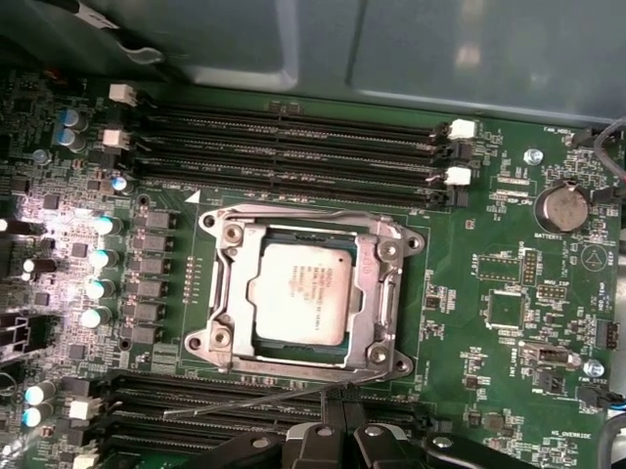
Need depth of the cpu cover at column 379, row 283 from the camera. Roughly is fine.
It's 17 cm away.

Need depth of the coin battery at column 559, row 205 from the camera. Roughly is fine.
It's 17 cm away.

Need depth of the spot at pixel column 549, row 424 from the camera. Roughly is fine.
It's 17 cm away.

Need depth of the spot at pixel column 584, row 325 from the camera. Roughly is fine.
It's 18 cm away.

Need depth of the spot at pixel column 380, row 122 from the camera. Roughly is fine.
It's 18 cm away.

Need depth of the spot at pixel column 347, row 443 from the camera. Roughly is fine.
It's 11 cm away.

